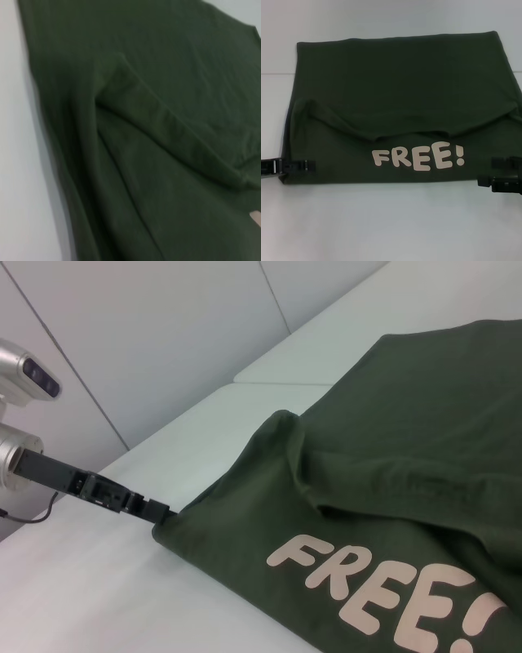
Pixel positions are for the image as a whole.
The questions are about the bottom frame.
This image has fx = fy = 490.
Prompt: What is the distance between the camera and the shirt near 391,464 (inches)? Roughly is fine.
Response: 18 inches

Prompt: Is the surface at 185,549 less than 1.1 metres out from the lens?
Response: Yes

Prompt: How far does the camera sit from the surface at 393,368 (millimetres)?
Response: 612 millimetres

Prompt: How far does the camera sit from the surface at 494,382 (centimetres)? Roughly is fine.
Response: 48 centimetres

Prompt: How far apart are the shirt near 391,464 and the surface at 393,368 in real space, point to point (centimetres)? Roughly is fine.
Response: 20 centimetres

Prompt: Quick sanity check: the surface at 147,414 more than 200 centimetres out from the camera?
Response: No

